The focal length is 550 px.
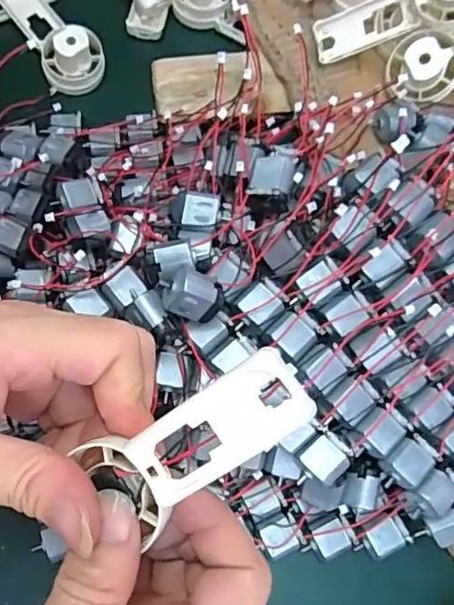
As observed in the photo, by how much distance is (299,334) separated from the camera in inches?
9.87

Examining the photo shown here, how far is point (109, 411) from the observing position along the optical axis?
17.5cm

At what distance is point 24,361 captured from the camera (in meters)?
0.162

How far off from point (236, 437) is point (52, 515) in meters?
0.061

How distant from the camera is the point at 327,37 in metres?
0.366

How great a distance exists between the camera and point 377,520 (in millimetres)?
273

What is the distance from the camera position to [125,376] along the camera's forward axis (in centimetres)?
17.4

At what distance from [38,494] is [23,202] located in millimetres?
185

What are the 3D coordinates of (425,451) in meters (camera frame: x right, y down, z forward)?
(0.087, 0.070, 0.255)

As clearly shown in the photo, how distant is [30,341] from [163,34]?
0.975ft

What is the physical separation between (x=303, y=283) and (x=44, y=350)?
131 millimetres

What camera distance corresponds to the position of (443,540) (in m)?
0.264

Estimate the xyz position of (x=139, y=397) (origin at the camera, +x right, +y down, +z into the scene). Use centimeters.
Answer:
(-3.0, 3.3, 17.8)

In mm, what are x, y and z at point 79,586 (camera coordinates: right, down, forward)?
(-44, 85, 150)

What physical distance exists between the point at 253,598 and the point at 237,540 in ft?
0.058

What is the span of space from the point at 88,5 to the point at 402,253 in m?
0.285

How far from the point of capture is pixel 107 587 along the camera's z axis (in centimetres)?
15.3

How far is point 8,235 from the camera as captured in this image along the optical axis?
284 millimetres
